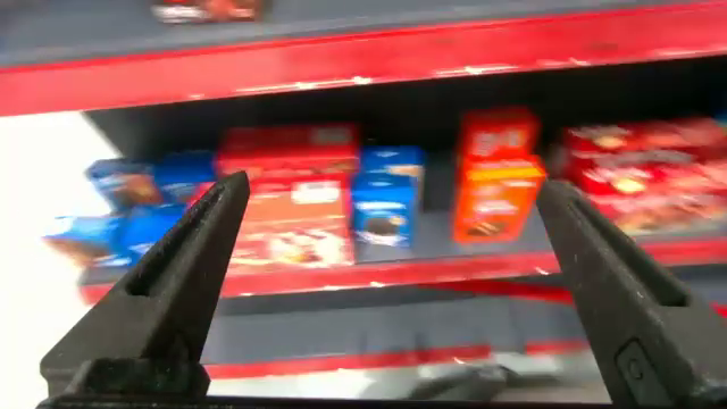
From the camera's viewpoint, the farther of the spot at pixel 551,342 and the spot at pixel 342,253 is the spot at pixel 551,342.
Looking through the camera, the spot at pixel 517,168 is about 21 inches away.
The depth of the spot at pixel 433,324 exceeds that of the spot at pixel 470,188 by 18 inches.
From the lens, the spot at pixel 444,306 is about 41 inches away.
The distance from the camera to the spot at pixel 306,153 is 24 inches.
